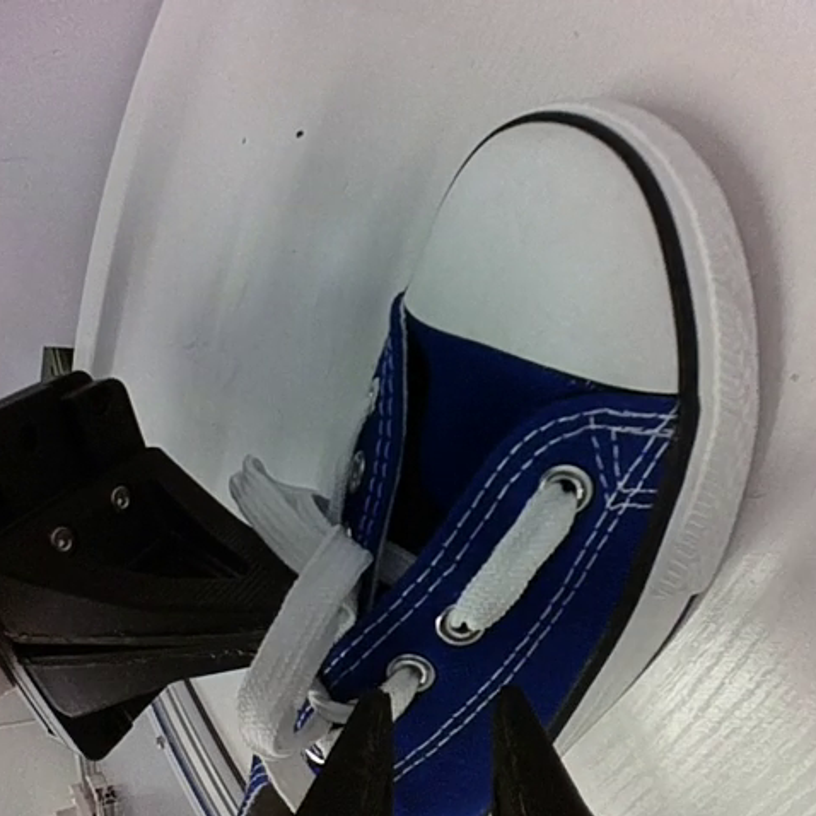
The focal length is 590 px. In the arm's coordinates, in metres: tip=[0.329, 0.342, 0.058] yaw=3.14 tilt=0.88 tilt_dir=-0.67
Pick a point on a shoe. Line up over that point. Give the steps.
Shoe: at (530, 528)
Where the gripper would land: (524, 671)
Gap right in the picture ~ 0.005 m
Gap up in the picture ~ 0.031 m
Picture right, in the arm's axes = (cos(yaw), sin(yaw)) = (cos(3.14), sin(3.14)) = (-1.000, 0.002)
Picture up, in the arm's axes = (-sin(yaw), cos(yaw)) = (-0.002, -1.000)
Move = gap right * picture right + gap up * picture up = 0.005 * (-1.000, 0.002) + 0.031 * (-0.002, -1.000) = (-0.005, -0.031) m
Target = tip + move = (0.329, 0.342) + (-0.005, -0.031) = (0.324, 0.311) m
Distance to move = sqrt((-0.005)**2 + (-0.031)**2) = 0.031 m
Lined up to begin with (within 0.02 m)? 0.031 >= 0.02, so no
